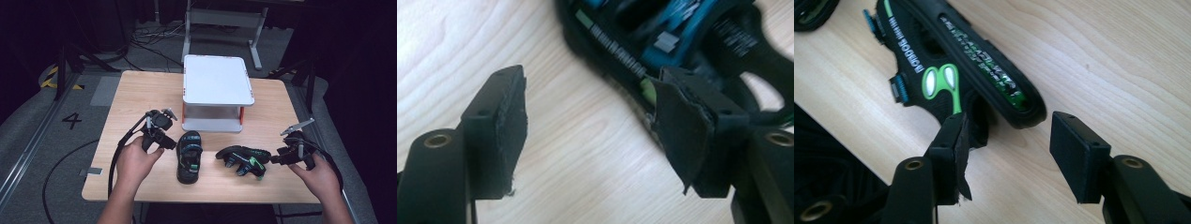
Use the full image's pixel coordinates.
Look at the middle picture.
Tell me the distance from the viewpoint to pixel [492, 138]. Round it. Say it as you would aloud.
three inches

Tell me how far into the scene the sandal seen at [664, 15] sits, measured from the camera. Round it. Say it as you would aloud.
six inches

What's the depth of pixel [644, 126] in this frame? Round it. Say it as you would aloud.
nine inches

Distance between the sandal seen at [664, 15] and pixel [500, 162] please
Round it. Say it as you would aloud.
four inches

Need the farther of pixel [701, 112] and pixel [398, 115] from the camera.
pixel [398, 115]

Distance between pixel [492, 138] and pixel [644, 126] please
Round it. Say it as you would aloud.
six inches

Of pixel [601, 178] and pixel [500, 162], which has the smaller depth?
pixel [500, 162]

